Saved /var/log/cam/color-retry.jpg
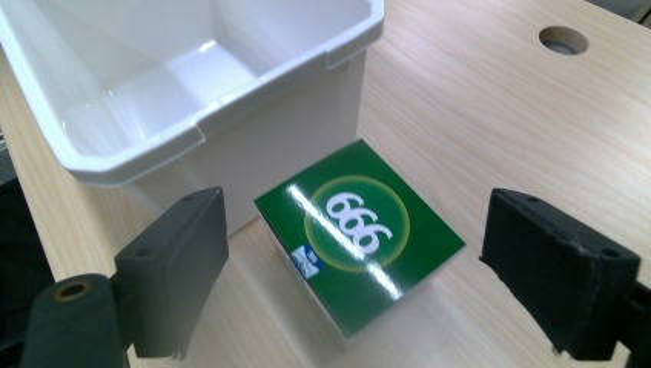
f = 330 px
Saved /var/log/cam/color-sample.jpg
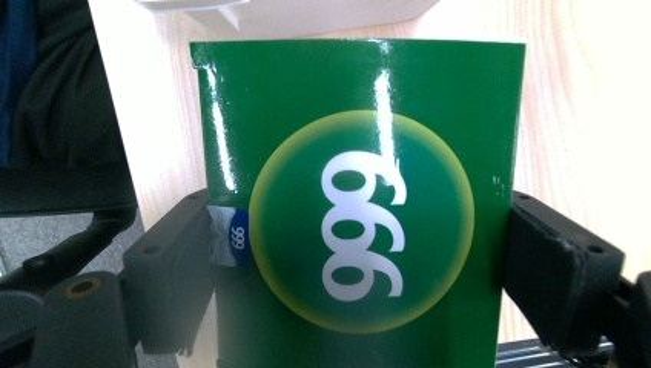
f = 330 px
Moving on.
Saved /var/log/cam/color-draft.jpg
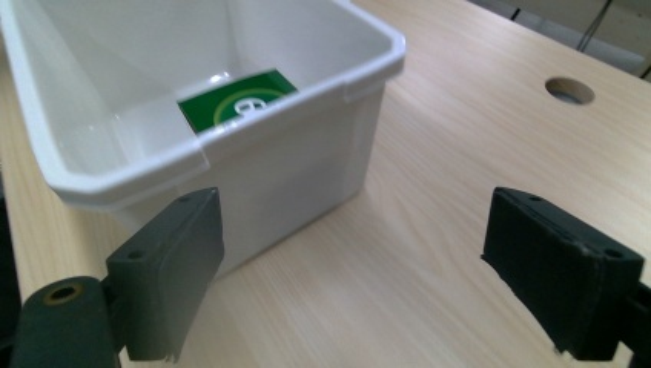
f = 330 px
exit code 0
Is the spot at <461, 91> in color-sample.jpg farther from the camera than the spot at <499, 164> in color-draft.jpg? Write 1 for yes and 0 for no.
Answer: 0
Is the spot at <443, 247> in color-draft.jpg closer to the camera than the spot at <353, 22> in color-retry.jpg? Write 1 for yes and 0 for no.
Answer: 0
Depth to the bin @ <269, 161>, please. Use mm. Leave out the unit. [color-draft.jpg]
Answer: 174
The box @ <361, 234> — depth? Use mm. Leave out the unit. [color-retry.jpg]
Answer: 167
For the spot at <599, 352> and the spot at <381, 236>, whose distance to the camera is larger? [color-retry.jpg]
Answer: spot at <381, 236>
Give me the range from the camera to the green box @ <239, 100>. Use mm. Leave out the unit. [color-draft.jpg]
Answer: 221
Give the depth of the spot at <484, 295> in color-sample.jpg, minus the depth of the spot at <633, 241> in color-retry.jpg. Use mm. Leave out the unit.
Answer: -150
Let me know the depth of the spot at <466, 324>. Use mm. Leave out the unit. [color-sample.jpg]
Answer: 86
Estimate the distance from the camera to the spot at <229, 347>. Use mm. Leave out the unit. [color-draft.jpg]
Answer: 203
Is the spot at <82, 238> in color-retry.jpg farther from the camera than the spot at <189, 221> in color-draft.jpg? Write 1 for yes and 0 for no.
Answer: 1
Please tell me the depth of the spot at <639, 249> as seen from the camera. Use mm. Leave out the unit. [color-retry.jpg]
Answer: 232
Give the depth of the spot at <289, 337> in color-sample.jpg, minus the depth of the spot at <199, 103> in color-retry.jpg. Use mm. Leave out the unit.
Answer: -234
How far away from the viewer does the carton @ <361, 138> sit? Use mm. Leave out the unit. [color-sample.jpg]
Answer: 76
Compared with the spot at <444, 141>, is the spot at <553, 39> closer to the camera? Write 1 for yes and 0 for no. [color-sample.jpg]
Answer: 0
